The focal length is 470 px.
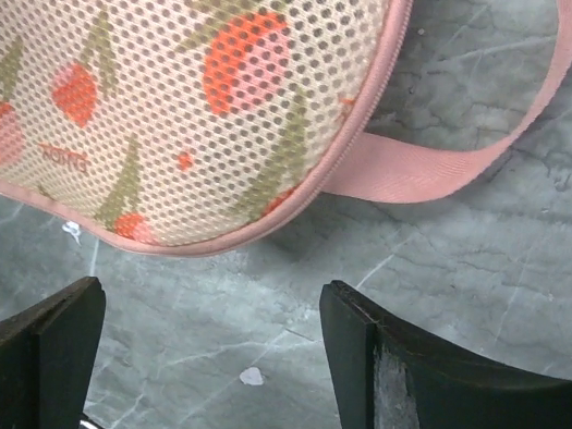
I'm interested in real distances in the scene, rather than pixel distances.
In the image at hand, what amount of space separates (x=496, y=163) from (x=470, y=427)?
12.3 centimetres

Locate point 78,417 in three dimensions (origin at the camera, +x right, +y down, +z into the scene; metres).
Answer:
(-0.056, 0.055, 0.119)

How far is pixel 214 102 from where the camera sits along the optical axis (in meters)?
0.132

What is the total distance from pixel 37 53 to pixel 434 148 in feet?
0.440

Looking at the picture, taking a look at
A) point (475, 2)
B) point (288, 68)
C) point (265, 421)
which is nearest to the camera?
point (288, 68)

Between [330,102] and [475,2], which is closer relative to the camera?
[330,102]

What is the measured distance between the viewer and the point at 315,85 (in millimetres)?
126

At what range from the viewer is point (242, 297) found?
0.645ft

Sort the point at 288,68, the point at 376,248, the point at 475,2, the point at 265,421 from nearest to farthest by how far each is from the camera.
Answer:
the point at 288,68
the point at 475,2
the point at 376,248
the point at 265,421

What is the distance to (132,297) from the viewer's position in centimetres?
21.0

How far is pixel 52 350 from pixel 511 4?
165 millimetres

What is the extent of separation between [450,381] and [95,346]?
0.344 feet

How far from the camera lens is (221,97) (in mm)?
131

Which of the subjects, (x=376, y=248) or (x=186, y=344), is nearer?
(x=376, y=248)

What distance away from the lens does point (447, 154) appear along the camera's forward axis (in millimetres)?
164

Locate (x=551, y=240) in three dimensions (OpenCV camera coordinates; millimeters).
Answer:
(87, 9, 166)

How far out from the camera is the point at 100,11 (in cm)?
13.1

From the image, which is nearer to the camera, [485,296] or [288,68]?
[288,68]

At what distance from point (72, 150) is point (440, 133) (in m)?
0.125

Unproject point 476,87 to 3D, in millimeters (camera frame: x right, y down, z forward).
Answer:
(61, -41, 163)

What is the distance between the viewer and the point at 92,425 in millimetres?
230

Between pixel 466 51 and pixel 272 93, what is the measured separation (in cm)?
7.3

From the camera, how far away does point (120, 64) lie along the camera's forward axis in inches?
5.34
